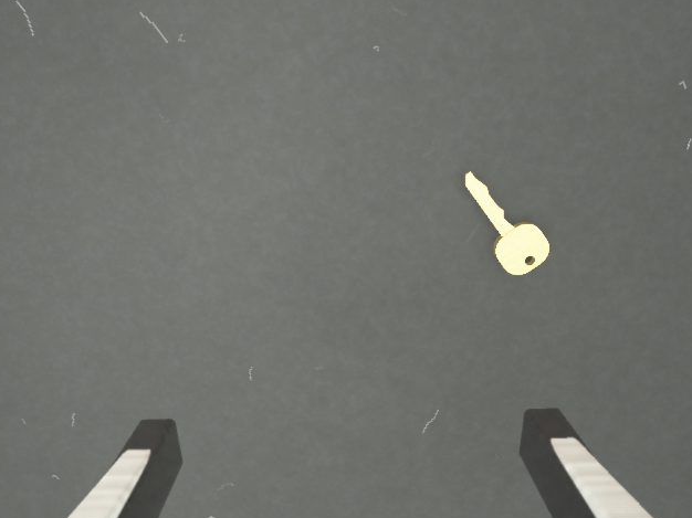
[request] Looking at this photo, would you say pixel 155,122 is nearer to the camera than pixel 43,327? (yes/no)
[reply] yes
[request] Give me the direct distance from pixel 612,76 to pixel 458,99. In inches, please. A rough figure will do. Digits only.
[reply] 2
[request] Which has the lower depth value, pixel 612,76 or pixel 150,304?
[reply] pixel 612,76
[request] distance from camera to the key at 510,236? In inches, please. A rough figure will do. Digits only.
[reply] 6
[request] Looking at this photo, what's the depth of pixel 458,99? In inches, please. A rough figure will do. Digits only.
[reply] 6
